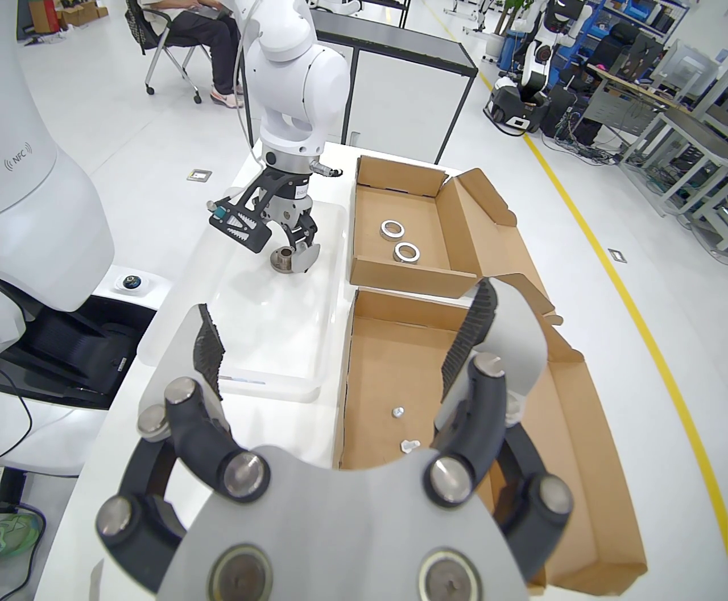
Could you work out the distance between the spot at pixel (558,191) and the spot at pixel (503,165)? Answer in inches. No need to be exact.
22 in or so.

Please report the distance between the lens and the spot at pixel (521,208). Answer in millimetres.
Depth: 2053 mm.

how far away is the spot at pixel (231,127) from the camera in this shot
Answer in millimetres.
Depth: 2100 mm.

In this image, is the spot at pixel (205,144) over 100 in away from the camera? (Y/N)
N

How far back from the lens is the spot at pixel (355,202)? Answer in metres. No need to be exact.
Roughly 0.54 m from the viewpoint.

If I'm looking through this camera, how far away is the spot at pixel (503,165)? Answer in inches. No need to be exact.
95 in, roughly.

